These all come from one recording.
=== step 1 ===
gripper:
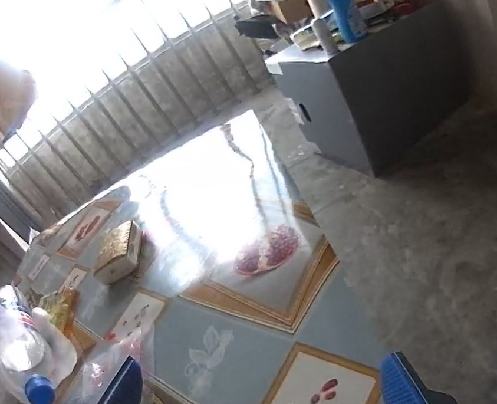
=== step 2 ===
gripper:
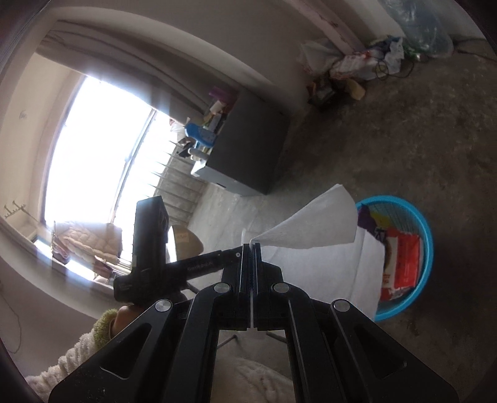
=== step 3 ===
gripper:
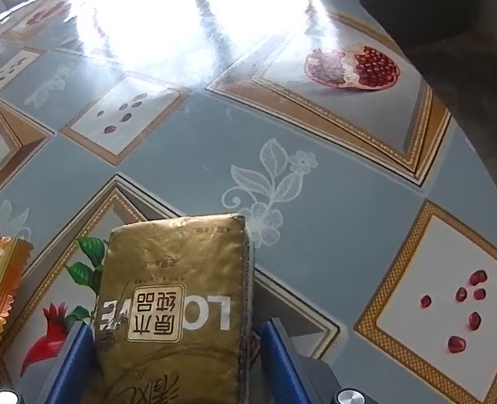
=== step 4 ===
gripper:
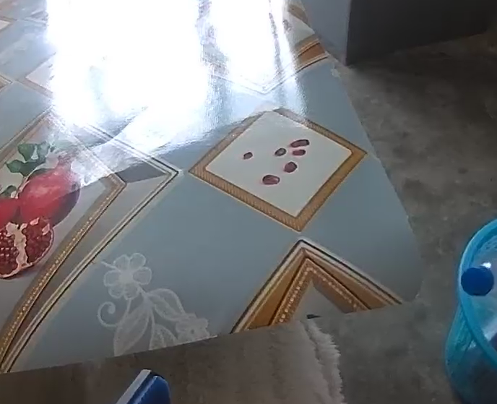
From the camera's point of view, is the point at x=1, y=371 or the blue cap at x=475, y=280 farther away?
blue cap at x=475, y=280
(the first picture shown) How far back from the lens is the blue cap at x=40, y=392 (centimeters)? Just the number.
26.8
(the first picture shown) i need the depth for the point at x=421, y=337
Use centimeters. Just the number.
61.3
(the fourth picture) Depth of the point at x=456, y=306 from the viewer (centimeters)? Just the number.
63.3
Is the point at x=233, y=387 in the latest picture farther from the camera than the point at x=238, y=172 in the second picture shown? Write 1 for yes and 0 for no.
0
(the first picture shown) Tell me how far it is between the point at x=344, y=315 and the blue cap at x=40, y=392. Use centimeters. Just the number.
28.6
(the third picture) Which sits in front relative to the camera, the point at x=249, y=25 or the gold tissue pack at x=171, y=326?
gold tissue pack at x=171, y=326
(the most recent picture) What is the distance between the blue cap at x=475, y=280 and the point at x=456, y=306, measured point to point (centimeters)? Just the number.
24.9
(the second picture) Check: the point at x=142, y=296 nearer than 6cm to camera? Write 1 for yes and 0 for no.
0
